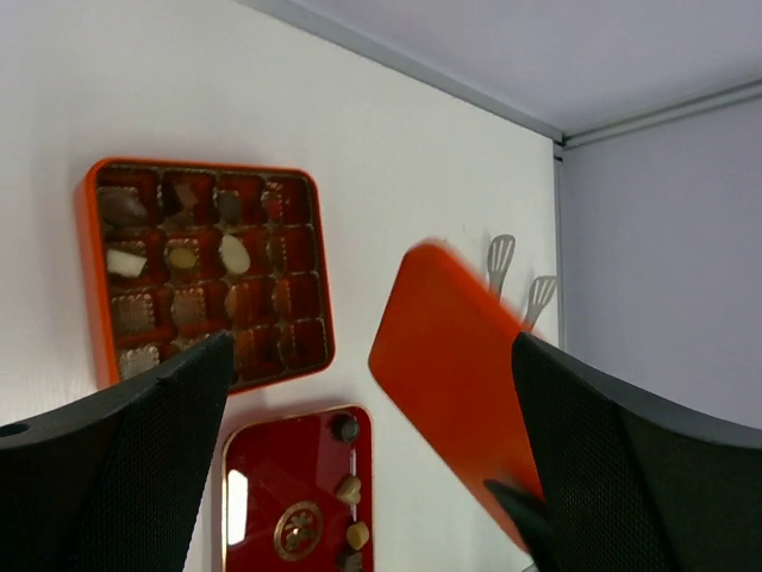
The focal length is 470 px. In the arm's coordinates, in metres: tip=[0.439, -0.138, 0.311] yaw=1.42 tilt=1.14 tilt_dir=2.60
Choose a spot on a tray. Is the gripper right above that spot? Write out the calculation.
Tray: at (287, 521)
Spot straight below the gripper: (140, 345)
Gap right in the image ≈ 0.145 m
Gap up in the image ≈ -0.169 m
Image right, in the arm's axes = (cos(yaw), sin(yaw)) = (cos(1.42), sin(1.42)) = (0.150, 0.989)
Image up, in the arm's axes = (-sin(yaw), cos(yaw)) = (-0.989, 0.150)
Move = gap right × image right + gap up × image up = 0.145 × (0.150, 0.989) + (-0.169) × (-0.989, 0.150) = (0.189, 0.118) m
Goal = tip + move = (0.439, -0.138) + (0.189, 0.118) = (0.628, -0.020) m
Distance to move = √(0.189² + 0.118²) = 0.223 m
Lined up (within 0.02 m)? 0.223 ≥ 0.02, so no
